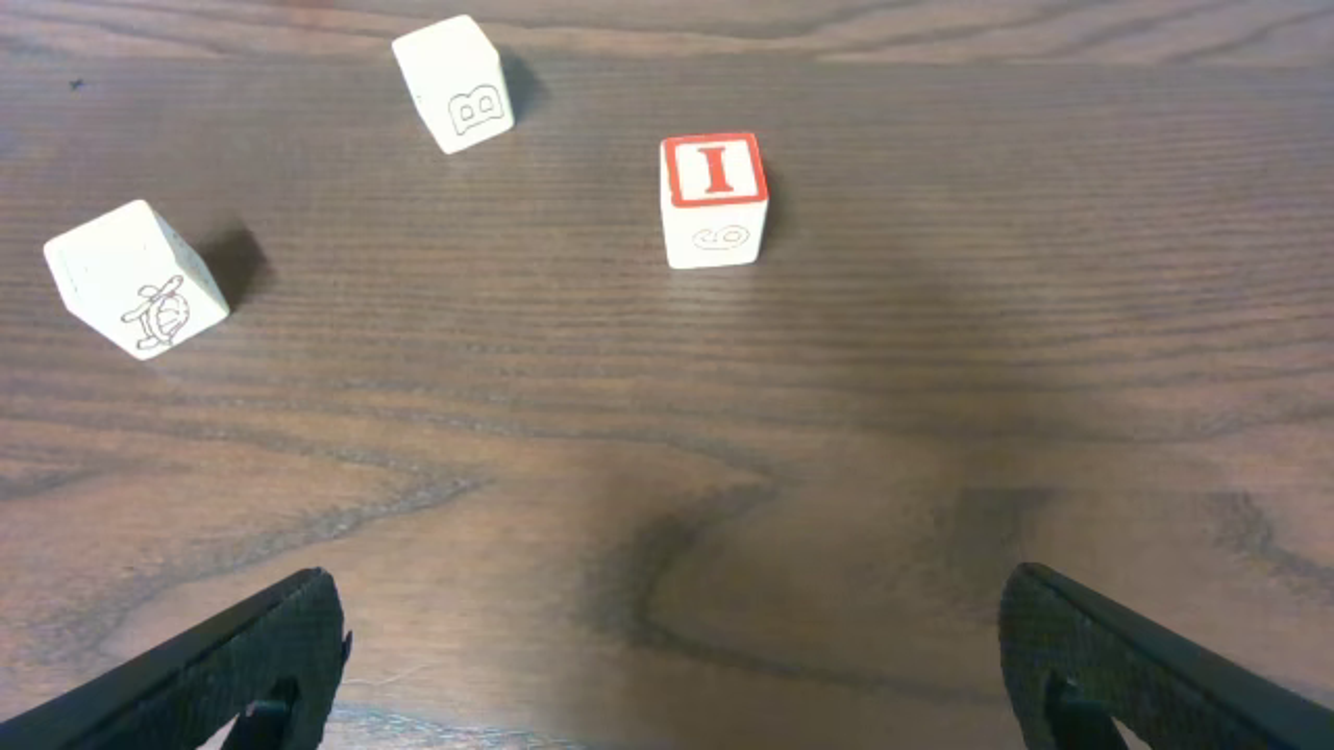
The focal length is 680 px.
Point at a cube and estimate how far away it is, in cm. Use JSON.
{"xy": [447, 55], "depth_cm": 23.1}
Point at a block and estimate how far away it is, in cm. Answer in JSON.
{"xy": [132, 278], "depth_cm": 19.1}
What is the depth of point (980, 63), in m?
0.272
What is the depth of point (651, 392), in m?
0.205
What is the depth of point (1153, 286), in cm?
22.1
